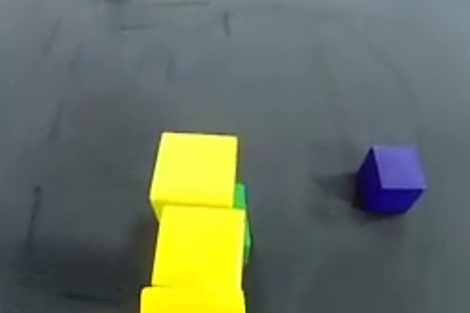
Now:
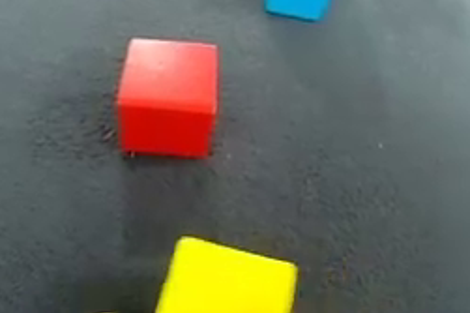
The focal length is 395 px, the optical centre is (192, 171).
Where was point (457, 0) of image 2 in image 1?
[424, 233]
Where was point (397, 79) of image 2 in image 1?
out of view
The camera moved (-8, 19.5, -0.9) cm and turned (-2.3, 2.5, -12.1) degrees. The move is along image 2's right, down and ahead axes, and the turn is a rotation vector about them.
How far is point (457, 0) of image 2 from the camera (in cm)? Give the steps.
Match in image 1: (424, 233)
Lens distortion: too large to triangulate
Estimated depth ≈ 23.8 cm
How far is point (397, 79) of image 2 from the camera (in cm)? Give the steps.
Match in image 1: out of view, so can't triangulate
Estimated depth ≈ 18.1 cm
